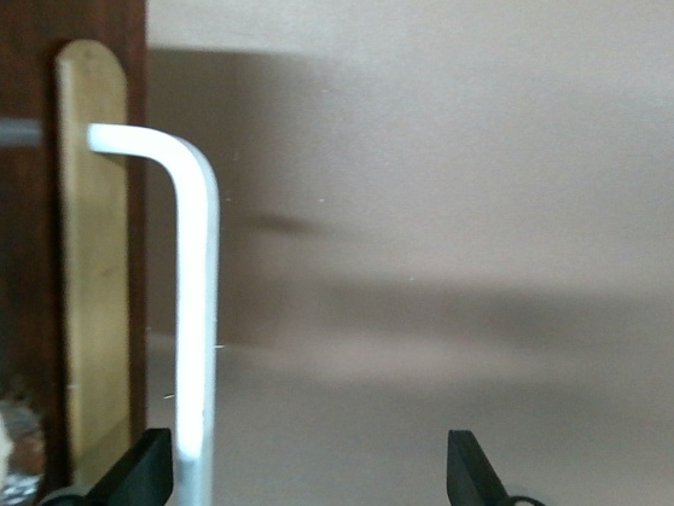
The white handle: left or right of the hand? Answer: left
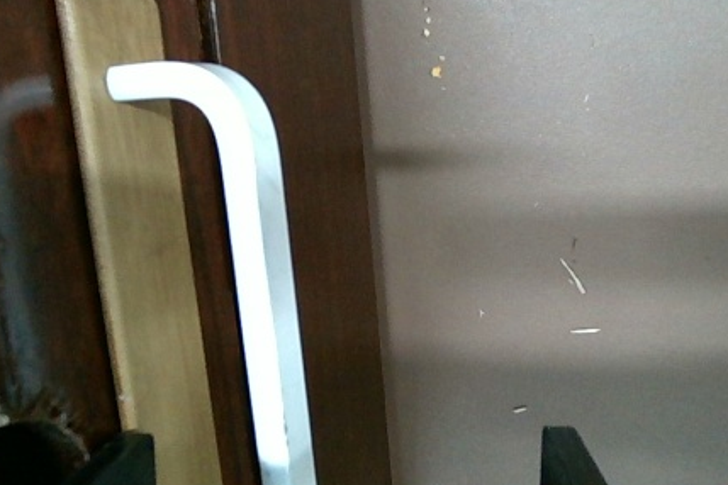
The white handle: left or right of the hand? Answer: left
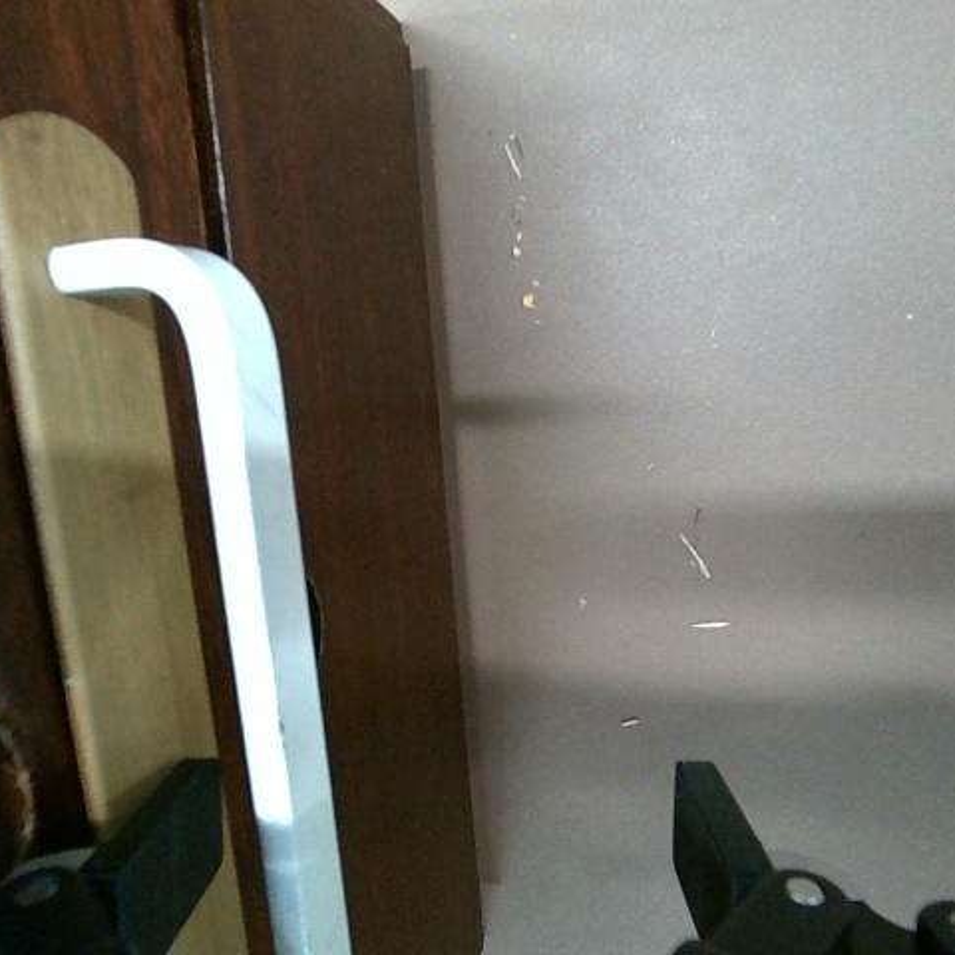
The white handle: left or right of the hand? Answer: left
